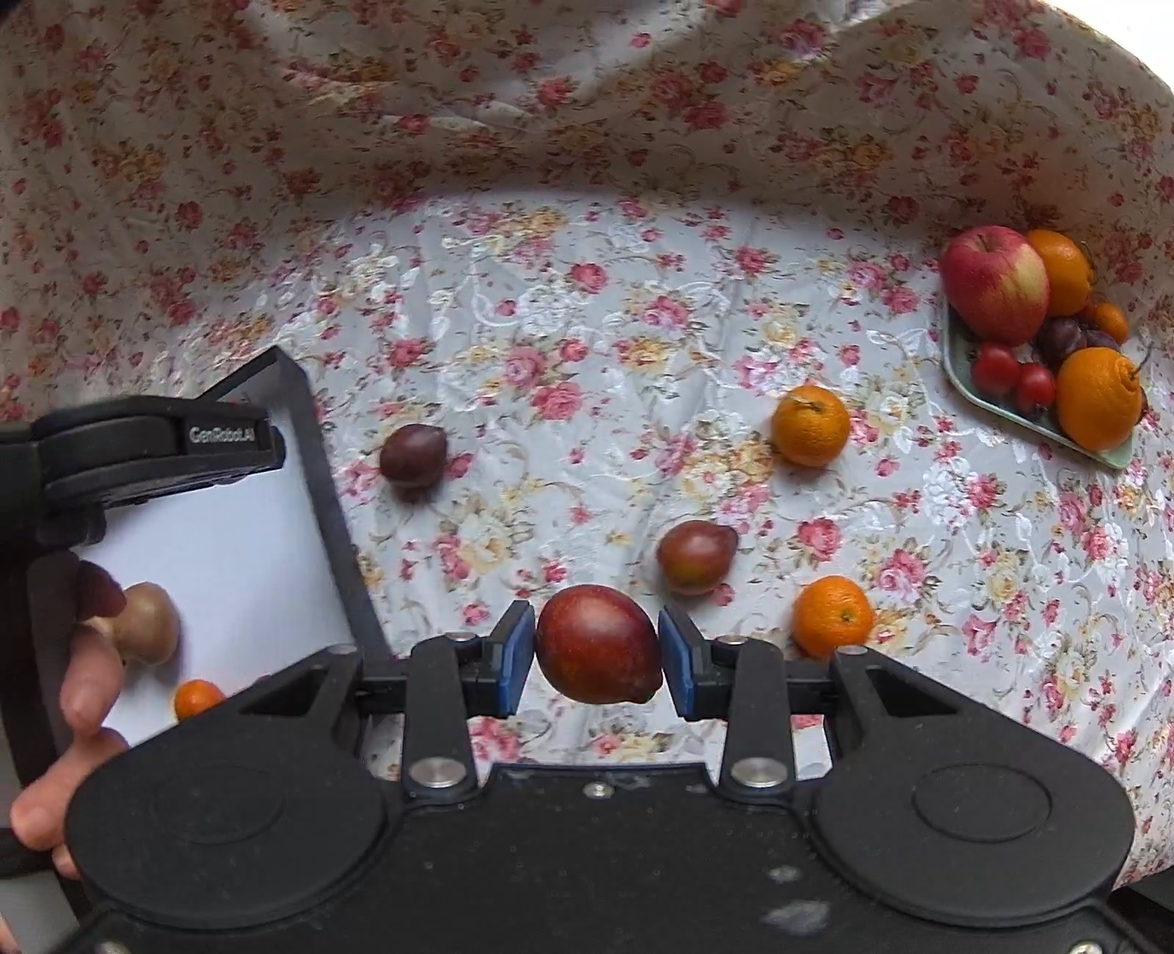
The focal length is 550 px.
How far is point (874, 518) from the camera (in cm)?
27.2
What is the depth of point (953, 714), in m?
0.061
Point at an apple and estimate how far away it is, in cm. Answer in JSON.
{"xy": [995, 283], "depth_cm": 24.5}
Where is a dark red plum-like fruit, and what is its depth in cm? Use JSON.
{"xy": [599, 644], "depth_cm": 11.8}
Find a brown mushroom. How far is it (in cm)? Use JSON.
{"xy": [147, 624], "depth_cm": 24.1}
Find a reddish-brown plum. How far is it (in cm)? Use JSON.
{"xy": [695, 556], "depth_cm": 24.7}
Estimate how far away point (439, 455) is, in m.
0.281
